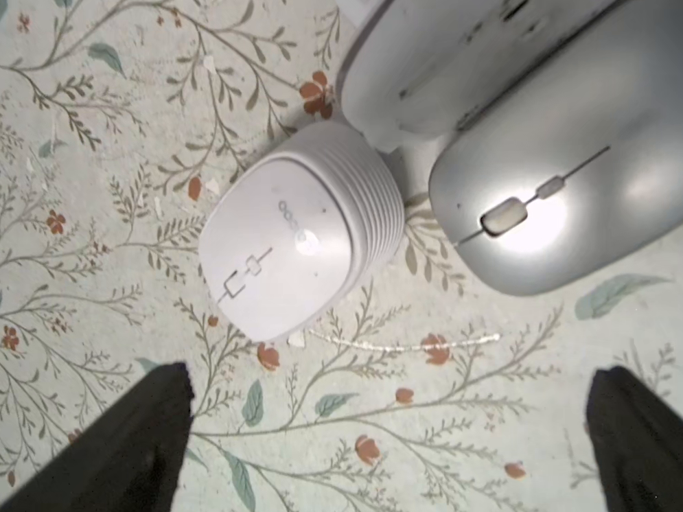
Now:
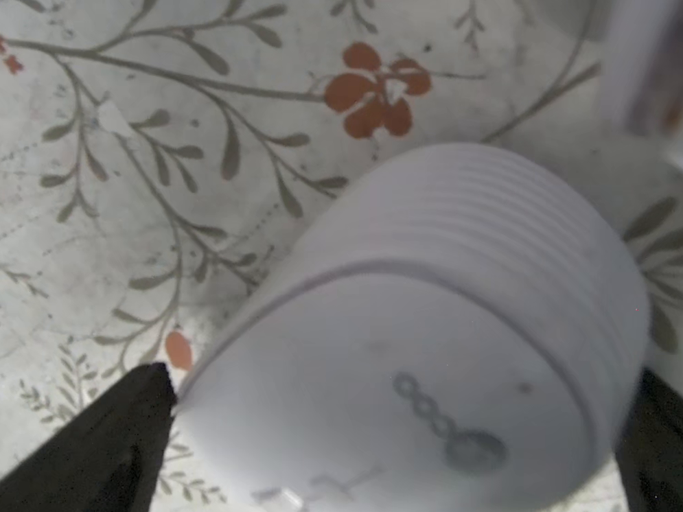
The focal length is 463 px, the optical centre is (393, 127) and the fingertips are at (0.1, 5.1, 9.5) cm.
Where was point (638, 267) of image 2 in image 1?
[405, 215]
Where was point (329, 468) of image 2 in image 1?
[253, 250]
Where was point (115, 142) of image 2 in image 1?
[206, 74]
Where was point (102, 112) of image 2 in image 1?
[206, 59]
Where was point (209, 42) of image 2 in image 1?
[261, 46]
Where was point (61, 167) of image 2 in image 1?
[178, 76]
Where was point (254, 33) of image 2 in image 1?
[280, 50]
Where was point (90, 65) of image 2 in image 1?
[209, 36]
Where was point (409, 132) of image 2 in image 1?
[329, 119]
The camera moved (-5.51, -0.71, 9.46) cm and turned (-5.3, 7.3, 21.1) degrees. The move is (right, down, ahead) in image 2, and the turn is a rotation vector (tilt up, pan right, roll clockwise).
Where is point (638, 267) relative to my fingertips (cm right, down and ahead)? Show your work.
Match in image 1: (405, 215)
Lens distortion: small
Without the rotation = (405, 215) rotated by (5.3, -7.3, -21.1) degrees = (370, 173)
Shift in x = 370 - 638 = -268 px
Pixels from centre = 370 - 393 = -23 px
Depth = (focal length * move right - pixels from centre * move ahead) / shift = (463 * (-5.51) - (-23) * 9.46) / (-268) = (-2551.13 - (-217.58)) / (-268) = -2333.55 / (-268) = 8.7 cm
Right of the camera = (x - centre x) * depth / focal length = (638 - 393) * 8.7 / 463 = 4.6 cm
Down from the camera = (y - centre y) * depth / focal length = (267 - 127) * 8.7 / 463 = 2.6 cm
From the fingertips = (right, down, depth) - fingertips = (4.6, 2.6, 8.7) - (0.1, 5.1, 9.5) = (4.5, -2.5, -0.8) cm
Is that point where the fingertips would close? no
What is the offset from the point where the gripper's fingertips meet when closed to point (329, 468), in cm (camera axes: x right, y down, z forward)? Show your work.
Match in image 1: (253, 250)
Lens distortion: small
Without the rotation = (253, 250) rotated by (5.3, -7.3, -21.1) degrees = (239, 263)
Shift in y = 263 - 468 = -205 px
Pixels from centre = 263 - 127 = 136 px
Depth = (focal length * move down - pixels from centre * move ahead) / shift = (463 * (-0.71) - 136 * 9.46) / (-205) = (-328.73 - 1286.56) / (-205) = -1615.29 / (-205) = 7.9 cm
Right of the camera ~ -1.1 cm
Down from the camera ~ 5.4 cm
From the fingertips = (right, down, depth) - fingertips = (-1.1, 5.4, 7.9) - (0.1, 5.1, 9.5) = (-1.2, 0.3, -1.6) cm
Is that point where the fingertips would close? yes
